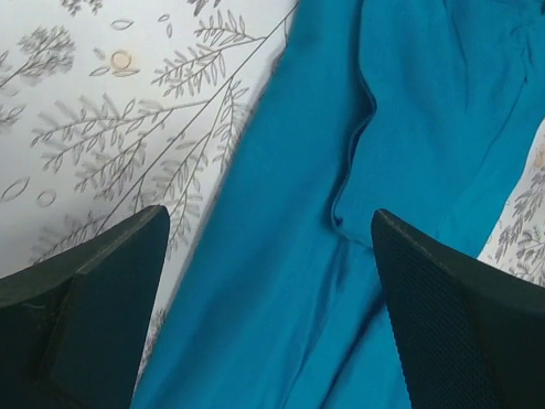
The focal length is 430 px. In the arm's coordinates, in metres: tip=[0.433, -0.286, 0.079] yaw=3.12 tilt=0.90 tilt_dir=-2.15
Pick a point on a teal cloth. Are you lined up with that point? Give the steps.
Teal cloth: pixel (419, 74)
Going straight down, the gripper lands at: (192, 185)
Offset right in the picture ≈ 0.137 m
Offset up in the picture ≈ 0.055 m
Picture right, in the arm's axes = (cos(yaw), sin(yaw)) = (cos(3.12), sin(3.12)) = (-1.000, 0.022)
Picture up, in the arm's axes = (-sin(yaw), cos(yaw)) = (-0.022, -1.000)
Move = offset right × picture right + offset up × picture up = 0.137 × (-1.000, 0.022) + 0.055 × (-0.022, -1.000) = (-0.138, -0.052) m
Target = tip + move = (0.433, -0.286) + (-0.138, -0.052) = (0.295, -0.338) m
Length of the move = √((-0.138)² + (-0.052)²) = 0.147 m
Lined up (within 0.02 m)? 0.147 ≥ 0.02, so no
